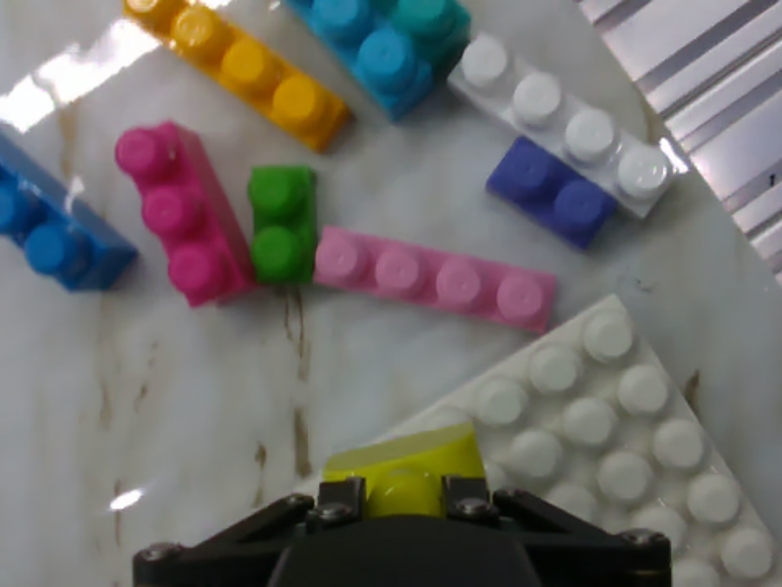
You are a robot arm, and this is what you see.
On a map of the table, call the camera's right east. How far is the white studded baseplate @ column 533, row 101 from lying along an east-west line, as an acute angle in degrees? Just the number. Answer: 35
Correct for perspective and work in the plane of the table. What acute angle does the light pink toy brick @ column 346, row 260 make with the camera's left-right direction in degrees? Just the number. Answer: 12
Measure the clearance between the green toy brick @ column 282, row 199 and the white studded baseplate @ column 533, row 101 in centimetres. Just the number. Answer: 8
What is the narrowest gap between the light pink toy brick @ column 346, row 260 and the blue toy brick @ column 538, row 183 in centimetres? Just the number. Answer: 2
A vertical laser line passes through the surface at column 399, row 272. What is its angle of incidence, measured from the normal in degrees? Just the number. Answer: 9
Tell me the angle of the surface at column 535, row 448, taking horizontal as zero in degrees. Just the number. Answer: 12
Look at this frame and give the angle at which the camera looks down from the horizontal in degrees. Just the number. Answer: 85
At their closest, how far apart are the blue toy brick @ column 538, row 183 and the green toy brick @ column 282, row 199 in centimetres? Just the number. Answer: 9
